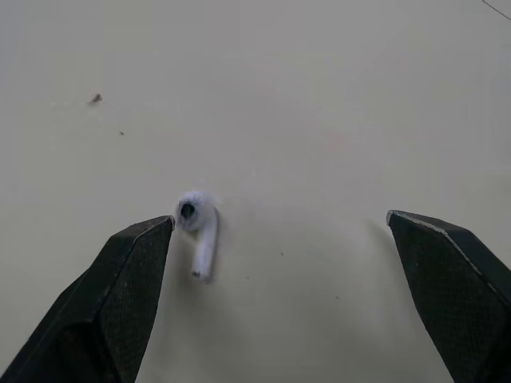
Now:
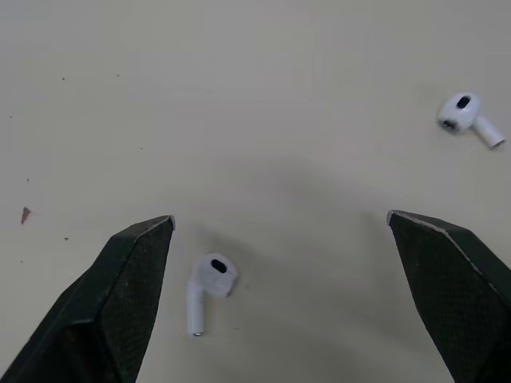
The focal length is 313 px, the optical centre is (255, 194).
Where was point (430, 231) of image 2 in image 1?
on the gripper
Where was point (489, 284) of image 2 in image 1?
on the gripper
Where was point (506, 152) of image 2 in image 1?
out of view
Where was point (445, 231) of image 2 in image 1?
on the gripper
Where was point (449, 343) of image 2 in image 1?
on the gripper
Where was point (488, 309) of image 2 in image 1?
on the gripper
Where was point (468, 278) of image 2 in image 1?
on the gripper
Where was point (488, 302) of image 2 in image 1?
on the gripper
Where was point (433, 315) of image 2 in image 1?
on the gripper
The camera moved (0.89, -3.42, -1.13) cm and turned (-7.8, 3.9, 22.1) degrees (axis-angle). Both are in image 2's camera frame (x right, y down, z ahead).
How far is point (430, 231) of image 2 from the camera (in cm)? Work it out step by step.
Same point in image 1: it moves with the camera, so can't triangulate
Depth ≈ 7.8 cm
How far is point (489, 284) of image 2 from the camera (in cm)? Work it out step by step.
Same point in image 1: it moves with the camera, so can't triangulate
Depth ≈ 6.0 cm
